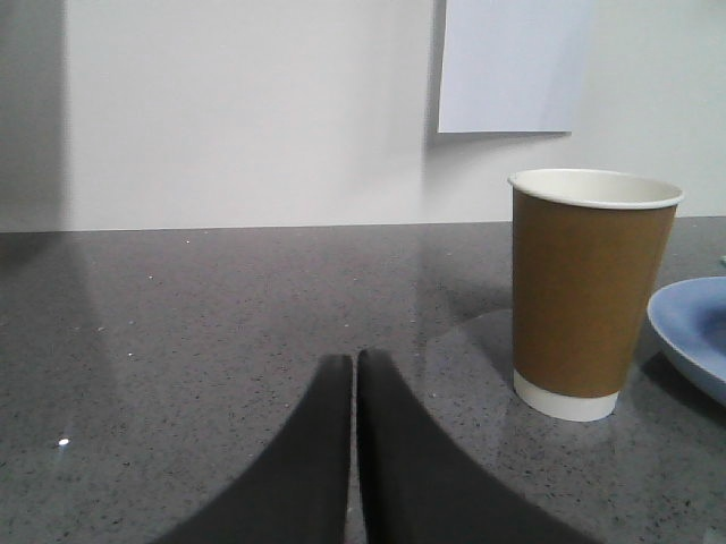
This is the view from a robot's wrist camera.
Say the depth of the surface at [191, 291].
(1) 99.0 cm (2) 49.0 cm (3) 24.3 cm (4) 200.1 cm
2
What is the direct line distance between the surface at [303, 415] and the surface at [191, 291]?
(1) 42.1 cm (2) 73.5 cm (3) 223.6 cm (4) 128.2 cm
1
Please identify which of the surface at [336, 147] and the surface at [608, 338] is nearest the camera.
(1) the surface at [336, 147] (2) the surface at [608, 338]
2
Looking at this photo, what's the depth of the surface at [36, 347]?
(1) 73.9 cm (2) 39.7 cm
2
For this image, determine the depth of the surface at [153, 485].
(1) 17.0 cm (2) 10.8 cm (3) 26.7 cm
3
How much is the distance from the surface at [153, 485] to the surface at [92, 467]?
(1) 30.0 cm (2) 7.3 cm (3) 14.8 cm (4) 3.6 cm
4
